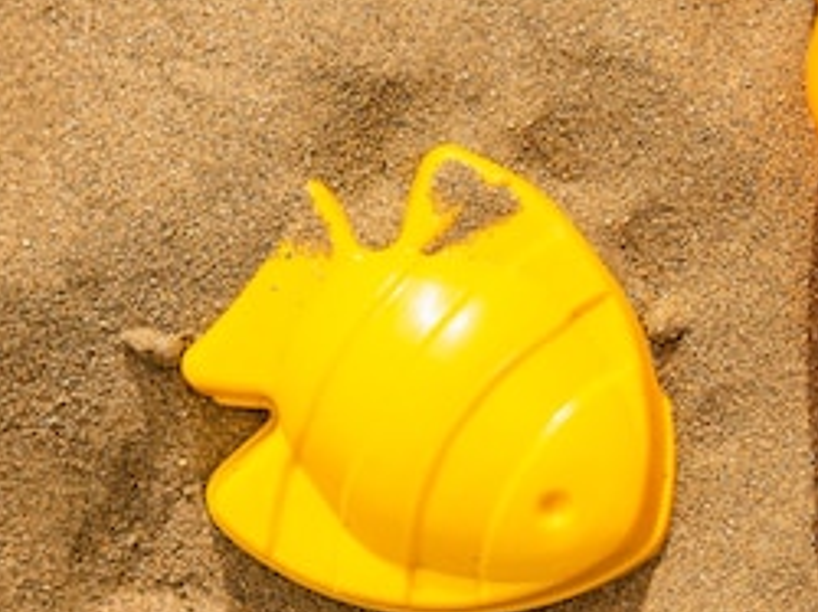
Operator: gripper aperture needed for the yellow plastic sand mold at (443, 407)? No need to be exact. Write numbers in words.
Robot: Nine centimetres.
